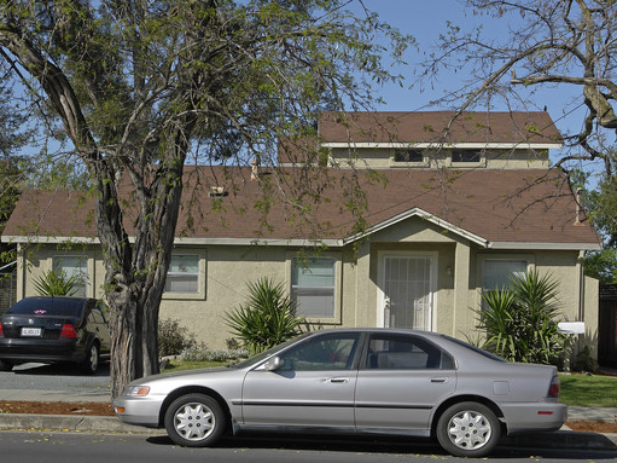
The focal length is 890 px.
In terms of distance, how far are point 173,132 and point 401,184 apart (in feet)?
40.7

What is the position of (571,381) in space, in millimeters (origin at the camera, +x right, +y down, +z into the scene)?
(4983, 2835, 16958)

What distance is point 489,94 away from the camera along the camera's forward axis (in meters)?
11.5

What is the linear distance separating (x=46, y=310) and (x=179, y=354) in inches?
152

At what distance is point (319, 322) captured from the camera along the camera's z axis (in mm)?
20050

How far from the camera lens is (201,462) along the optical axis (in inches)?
353

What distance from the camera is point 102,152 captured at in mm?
11240

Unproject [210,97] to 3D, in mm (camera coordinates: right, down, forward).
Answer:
(-1152, -1578, 10504)

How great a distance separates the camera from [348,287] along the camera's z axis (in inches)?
795

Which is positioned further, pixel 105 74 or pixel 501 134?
pixel 501 134

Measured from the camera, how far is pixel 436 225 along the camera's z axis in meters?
19.2

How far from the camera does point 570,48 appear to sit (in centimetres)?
1146

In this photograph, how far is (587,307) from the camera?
1977 cm

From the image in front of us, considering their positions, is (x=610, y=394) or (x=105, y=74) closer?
(x=105, y=74)

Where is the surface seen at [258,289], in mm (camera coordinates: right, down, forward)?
(-1080, 1264, 19459)

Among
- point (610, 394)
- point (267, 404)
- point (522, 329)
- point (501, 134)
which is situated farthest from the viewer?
point (501, 134)

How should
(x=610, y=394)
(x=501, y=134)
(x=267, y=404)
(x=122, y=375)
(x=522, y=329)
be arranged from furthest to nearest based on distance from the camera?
(x=501, y=134)
(x=522, y=329)
(x=610, y=394)
(x=122, y=375)
(x=267, y=404)

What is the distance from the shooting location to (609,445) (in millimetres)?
10560

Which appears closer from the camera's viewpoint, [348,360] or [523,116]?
[348,360]

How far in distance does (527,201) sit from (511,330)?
421cm

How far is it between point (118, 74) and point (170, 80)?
127 cm

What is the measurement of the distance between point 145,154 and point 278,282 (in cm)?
938

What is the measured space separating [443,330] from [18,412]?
10.9m
